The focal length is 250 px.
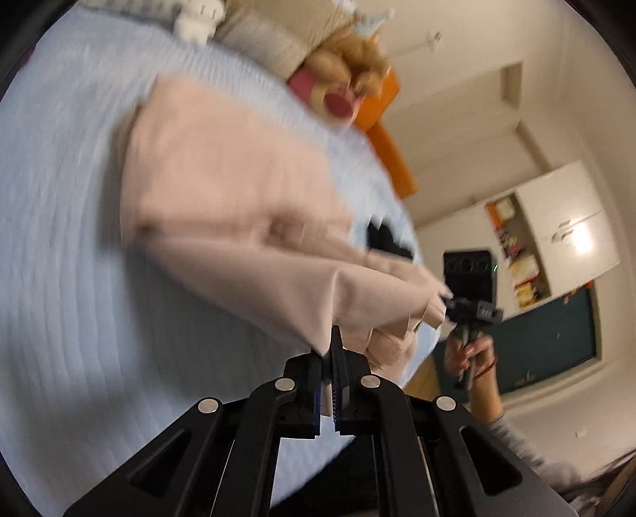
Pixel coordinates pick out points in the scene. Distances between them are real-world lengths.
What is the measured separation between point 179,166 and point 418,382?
2221 mm

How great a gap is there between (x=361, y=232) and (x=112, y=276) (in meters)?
0.527

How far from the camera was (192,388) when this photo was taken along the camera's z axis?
6.82 inches

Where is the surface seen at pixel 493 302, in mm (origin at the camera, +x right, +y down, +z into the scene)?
(243, 40, 280)

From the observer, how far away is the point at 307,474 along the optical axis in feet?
0.728

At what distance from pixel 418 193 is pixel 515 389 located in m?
2.374

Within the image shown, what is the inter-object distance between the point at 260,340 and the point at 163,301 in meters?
0.112

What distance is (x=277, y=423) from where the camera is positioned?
65 millimetres

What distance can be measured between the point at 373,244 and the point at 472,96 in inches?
87.71

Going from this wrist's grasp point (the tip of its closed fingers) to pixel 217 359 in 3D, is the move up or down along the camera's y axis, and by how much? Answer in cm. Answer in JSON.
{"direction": "down", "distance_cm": 4.4}

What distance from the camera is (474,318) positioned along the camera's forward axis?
0.915 ft

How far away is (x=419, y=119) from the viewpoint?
180.4cm

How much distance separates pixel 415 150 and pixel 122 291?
2616 millimetres

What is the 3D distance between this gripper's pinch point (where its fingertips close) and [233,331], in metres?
0.133

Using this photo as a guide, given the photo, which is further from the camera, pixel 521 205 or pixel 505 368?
pixel 505 368

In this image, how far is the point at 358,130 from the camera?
1.138 metres

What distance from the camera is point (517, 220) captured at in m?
1.647

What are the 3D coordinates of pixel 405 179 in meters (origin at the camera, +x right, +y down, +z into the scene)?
(0.421, -0.463, 1.092)

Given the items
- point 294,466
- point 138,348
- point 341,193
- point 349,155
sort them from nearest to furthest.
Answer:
point 138,348
point 294,466
point 341,193
point 349,155

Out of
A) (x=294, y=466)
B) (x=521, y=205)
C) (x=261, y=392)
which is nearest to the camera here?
(x=261, y=392)

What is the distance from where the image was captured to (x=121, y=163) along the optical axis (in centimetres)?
17.1

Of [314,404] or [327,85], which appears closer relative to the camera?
[314,404]

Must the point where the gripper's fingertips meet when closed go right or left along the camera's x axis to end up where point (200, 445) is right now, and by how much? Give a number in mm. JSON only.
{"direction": "left", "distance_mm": 31}

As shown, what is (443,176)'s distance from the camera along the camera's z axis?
7.490ft

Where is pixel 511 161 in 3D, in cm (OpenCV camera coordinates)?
(201.1, -117.4, 178.4)

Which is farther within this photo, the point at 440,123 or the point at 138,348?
the point at 440,123

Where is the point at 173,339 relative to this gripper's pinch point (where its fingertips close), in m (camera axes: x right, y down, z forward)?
(-0.123, 0.021, 0.048)
